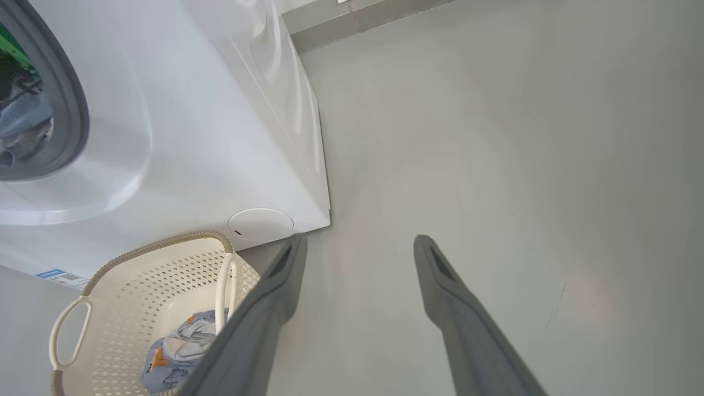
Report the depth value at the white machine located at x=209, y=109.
Roughly 273 millimetres.

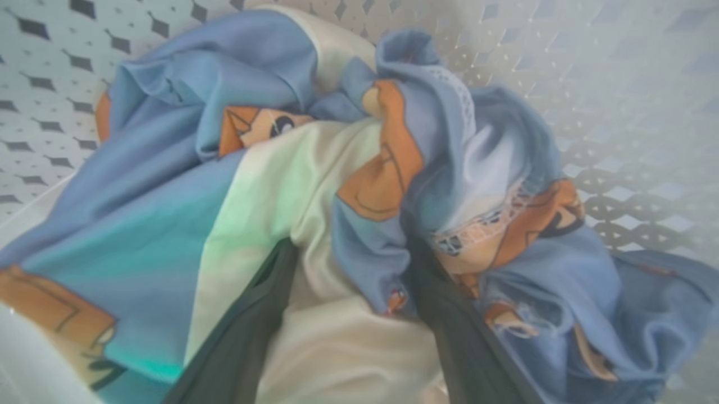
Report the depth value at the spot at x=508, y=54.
Roughly 162 millimetres.

